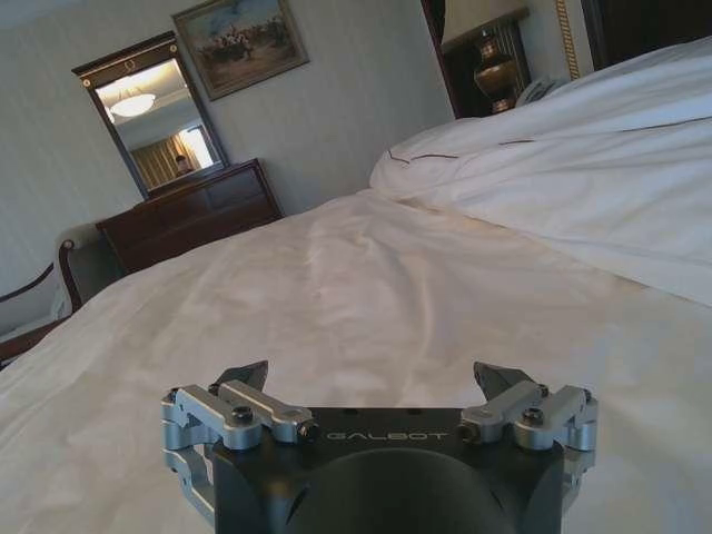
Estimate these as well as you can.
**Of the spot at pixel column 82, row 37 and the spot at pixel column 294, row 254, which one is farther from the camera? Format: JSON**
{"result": "spot at pixel column 82, row 37"}

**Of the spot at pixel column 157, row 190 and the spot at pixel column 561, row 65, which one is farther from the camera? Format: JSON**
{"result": "spot at pixel column 157, row 190"}

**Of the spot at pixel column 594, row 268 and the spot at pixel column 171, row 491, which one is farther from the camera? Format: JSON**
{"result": "spot at pixel column 594, row 268"}

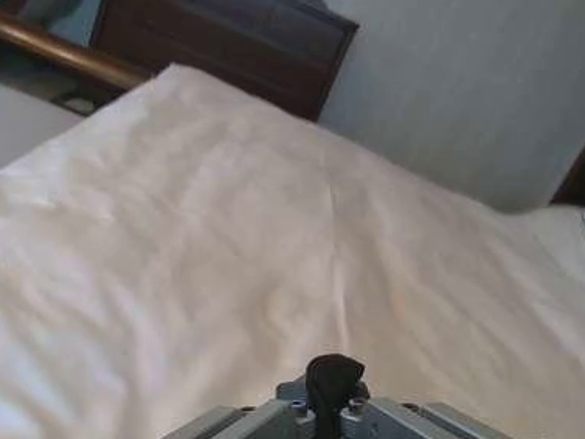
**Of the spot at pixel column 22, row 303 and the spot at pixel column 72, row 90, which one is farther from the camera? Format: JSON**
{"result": "spot at pixel column 72, row 90"}

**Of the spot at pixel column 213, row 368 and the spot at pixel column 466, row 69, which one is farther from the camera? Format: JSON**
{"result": "spot at pixel column 466, row 69"}

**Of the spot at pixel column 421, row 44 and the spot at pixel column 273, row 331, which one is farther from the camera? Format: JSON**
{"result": "spot at pixel column 421, row 44"}

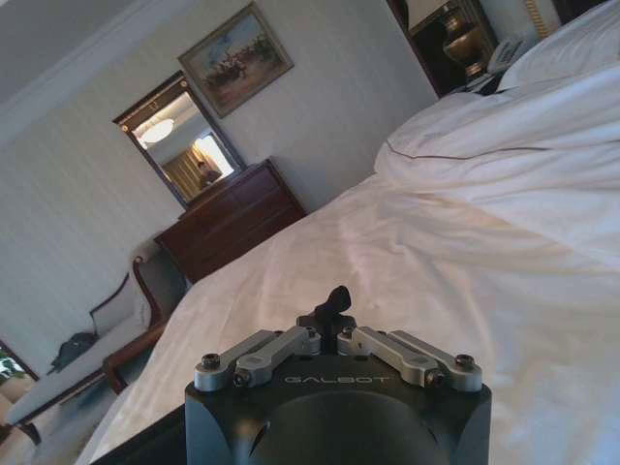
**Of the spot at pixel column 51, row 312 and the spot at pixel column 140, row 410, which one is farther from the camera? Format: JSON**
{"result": "spot at pixel column 51, row 312"}

